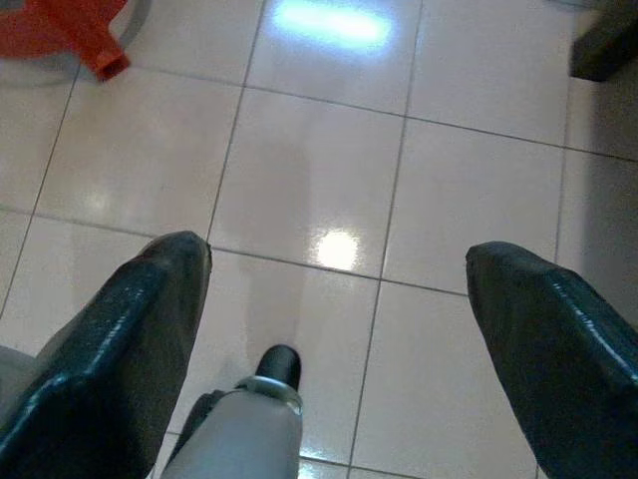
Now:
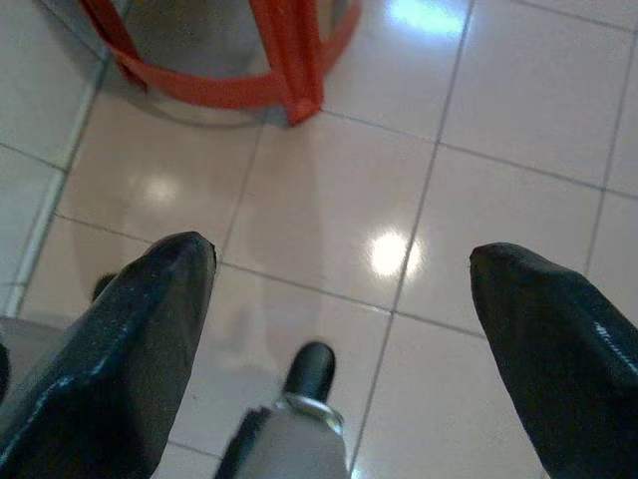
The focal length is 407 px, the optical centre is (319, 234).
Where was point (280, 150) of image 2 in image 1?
[93, 105]
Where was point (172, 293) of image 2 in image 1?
on the gripper
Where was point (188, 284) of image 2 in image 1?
on the gripper
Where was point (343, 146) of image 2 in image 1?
[156, 98]
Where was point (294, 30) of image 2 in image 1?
out of view
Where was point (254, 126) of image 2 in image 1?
[66, 83]
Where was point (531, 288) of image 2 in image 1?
on the gripper
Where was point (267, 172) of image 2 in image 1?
[79, 126]
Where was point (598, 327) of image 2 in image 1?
on the gripper
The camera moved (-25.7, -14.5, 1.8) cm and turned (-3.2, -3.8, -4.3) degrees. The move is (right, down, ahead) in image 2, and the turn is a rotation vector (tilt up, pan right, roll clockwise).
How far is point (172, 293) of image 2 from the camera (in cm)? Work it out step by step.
Same point in image 1: it moves with the camera, so can't triangulate
Estimated depth ≈ 7.2 cm
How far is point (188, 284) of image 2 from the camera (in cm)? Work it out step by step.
Same point in image 1: it moves with the camera, so can't triangulate
Estimated depth ≈ 8.1 cm
